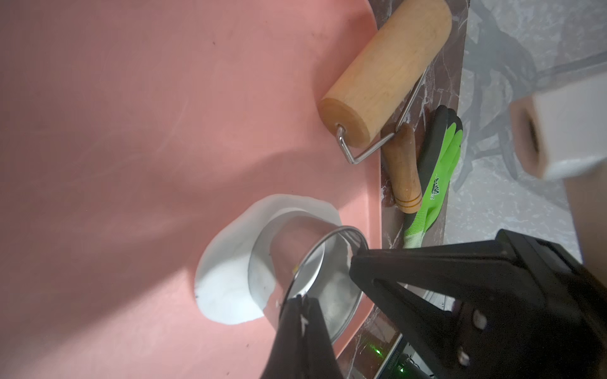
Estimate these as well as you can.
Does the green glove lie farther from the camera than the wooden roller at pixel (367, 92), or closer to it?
farther
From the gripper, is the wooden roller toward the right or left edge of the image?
right
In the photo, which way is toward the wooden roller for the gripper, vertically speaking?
up
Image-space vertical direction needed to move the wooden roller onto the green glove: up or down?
down
